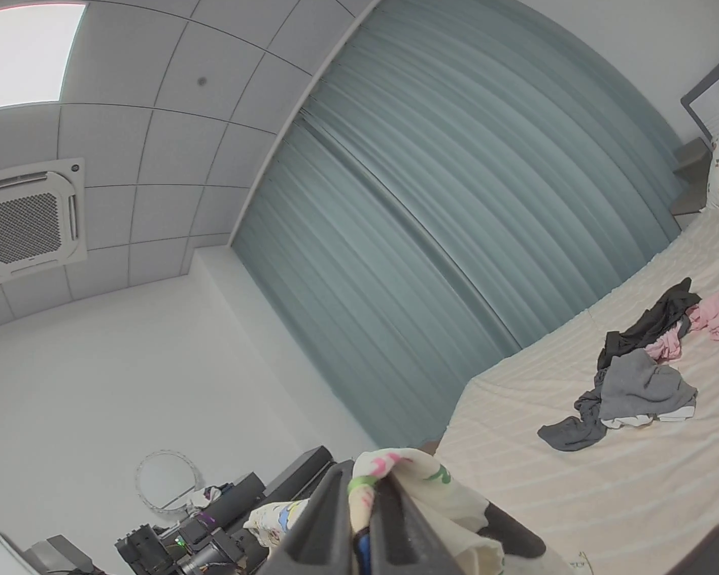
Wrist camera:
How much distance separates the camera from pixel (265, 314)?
8.5 feet
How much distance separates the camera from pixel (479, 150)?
4.9 feet
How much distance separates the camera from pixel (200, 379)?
6.9 feet
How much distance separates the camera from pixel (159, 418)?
5.4 feet
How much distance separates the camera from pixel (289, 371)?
7.7 feet
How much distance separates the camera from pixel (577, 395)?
2.0 feet
